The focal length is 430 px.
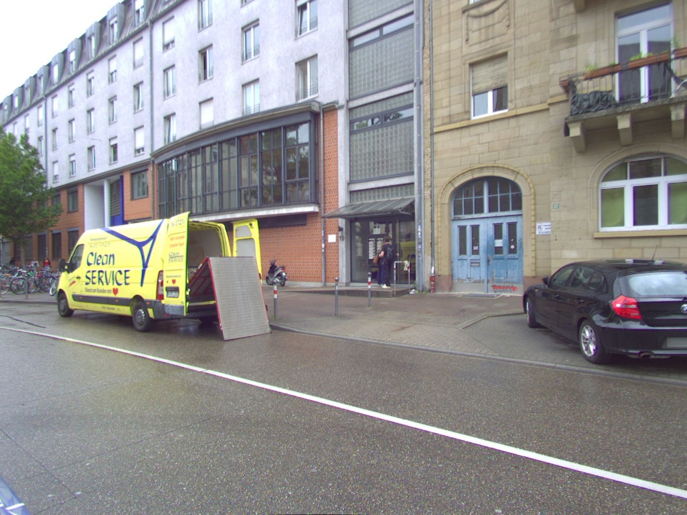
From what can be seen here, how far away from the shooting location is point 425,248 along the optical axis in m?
14.9

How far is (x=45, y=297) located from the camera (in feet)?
57.0

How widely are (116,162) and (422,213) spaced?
23724mm

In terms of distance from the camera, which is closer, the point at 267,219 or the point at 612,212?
the point at 612,212

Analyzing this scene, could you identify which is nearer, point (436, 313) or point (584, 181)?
point (436, 313)

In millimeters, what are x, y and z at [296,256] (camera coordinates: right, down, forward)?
(-2047, -20, 18604)

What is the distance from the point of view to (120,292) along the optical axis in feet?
31.9

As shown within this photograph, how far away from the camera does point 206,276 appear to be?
8980 mm

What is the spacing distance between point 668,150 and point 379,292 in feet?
26.7

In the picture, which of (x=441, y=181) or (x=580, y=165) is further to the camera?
(x=441, y=181)

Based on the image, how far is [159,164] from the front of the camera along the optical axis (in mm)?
24162

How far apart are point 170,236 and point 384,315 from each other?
5335mm

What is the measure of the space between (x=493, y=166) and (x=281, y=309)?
775 centimetres

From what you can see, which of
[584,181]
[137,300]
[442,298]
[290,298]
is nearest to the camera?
[137,300]

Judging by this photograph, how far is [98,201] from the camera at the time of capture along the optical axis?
33.1 meters

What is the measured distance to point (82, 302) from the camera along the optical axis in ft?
35.4

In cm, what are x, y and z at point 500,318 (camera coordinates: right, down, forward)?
(358, 135, 1004)

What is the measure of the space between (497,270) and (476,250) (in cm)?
91

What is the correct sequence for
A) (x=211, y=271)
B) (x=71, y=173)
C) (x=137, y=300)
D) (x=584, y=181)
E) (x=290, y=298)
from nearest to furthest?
1. (x=211, y=271)
2. (x=137, y=300)
3. (x=584, y=181)
4. (x=290, y=298)
5. (x=71, y=173)

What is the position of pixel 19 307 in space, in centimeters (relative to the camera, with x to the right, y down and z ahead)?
(-1185, 176, 1503)

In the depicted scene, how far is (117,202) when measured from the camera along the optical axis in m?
33.2

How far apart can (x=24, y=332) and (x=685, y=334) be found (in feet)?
39.3

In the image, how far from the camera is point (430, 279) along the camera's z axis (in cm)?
1467
